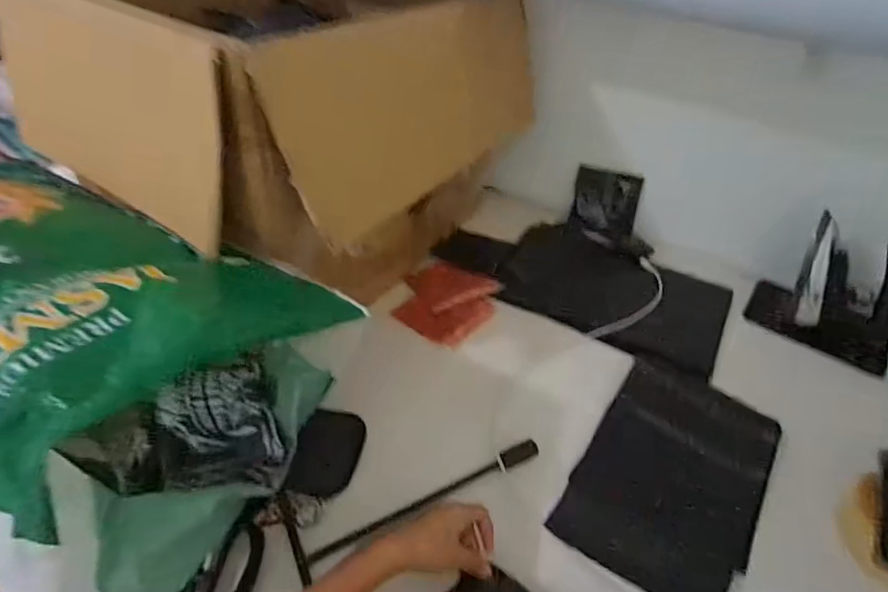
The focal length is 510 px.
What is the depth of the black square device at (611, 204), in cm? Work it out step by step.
Edges: (573, 193), (638, 207)
True size ≈ 13.2 cm
Size in the image = √((638 − 573)² + (207 − 193)²) = 66 px
Distance from the camera = focal length × true size ÷ size in the image = 510 × 13.2 ÷ 66 = 102.0 cm
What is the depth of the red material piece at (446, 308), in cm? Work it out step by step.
Edges: (404, 280), (492, 315)
True size ≈ 15.5 cm
Size in the image = √((492 − 404)² + (315 − 280)²) = 95 px
Distance from the camera = focal length × true size ÷ size in the image = 510 × 15.5 ÷ 95 = 83.2 cm
